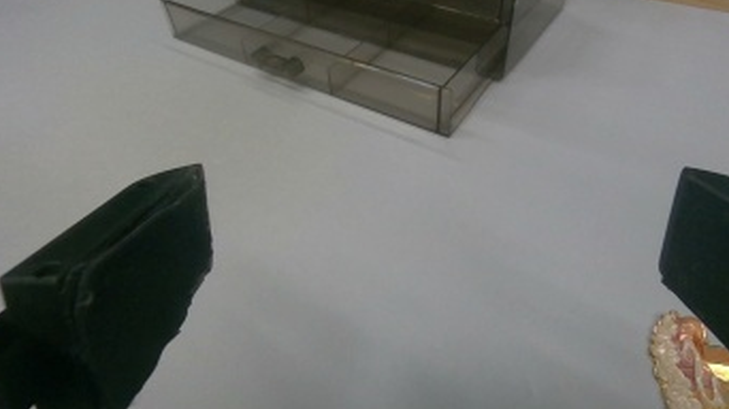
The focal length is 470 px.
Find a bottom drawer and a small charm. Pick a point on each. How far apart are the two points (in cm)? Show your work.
Bottom drawer: pixel (406, 56), depth ~ 31.4 cm
Small charm: pixel (706, 386), depth ~ 14.6 cm
Difference in the image plane ~ 16.7 cm
Depth difference = 31.4 - 14.6 = 16.8 cm
Total distance = sqrt(difference in the image plane**2 + depth difference**2) = sqrt(16.7**2 + 16.8**2) = 23.7 cm
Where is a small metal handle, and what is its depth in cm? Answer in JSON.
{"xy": [282, 67], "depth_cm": 28.1}
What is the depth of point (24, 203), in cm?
21.8
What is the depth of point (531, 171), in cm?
22.9
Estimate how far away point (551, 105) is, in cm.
26.9
